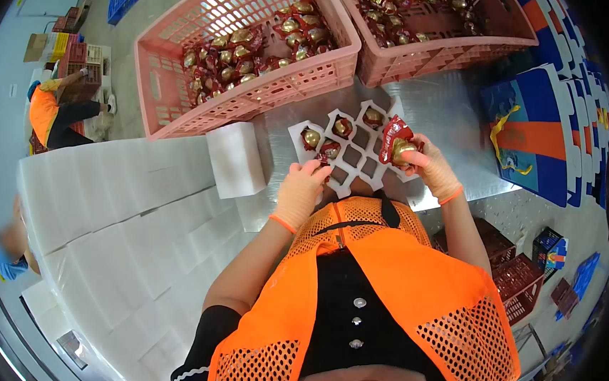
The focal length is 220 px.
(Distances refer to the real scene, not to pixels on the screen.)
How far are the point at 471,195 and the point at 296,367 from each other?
2.080ft

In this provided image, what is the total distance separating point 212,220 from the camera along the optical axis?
0.794 m

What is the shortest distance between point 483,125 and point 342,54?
0.492 meters

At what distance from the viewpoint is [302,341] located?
0.174m

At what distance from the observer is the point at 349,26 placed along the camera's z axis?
27.1 cm

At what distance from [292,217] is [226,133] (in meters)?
0.286

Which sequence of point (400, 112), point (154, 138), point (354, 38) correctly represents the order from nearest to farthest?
point (354, 38)
point (154, 138)
point (400, 112)

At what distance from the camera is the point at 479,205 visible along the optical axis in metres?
1.141

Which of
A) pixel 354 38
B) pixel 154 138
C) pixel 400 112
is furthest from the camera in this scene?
pixel 400 112

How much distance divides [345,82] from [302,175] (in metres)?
0.272

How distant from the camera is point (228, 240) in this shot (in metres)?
0.850

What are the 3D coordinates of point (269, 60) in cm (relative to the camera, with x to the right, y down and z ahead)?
(-8.4, -32.7, 47.9)

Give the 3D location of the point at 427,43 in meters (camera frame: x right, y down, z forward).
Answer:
(0.196, -0.226, 0.243)

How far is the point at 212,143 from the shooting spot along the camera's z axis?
1.748 ft

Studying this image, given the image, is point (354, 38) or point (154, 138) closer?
point (354, 38)

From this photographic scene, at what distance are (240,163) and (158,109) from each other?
0.827ft

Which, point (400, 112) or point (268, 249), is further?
point (400, 112)

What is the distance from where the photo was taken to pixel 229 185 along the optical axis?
0.553 m

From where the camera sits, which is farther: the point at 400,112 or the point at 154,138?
the point at 400,112

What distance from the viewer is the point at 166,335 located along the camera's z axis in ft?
1.354

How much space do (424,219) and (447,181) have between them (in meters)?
0.996

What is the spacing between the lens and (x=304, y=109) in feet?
1.792

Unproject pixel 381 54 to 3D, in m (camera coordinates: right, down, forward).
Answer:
(0.120, -0.205, 0.270)
